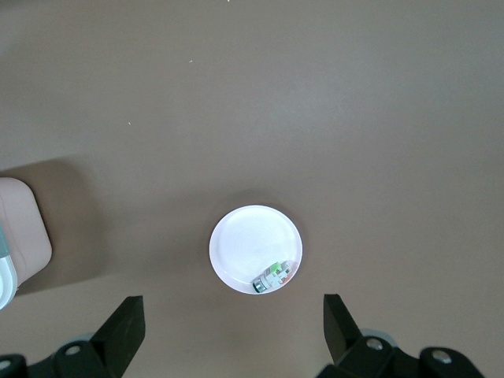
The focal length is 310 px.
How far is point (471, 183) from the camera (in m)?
0.593
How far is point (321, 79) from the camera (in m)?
0.569
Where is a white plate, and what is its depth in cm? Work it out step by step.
Location: (254, 238)
Opposite edges: (209, 249), (302, 249)
Apparent span = 302 − 209 = 93 px
Actual span ≈ 18.3 cm
Distance = focal length × actual span ÷ apparent span = 310 × 18.3 ÷ 93 = 61.0 cm
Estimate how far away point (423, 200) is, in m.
0.600
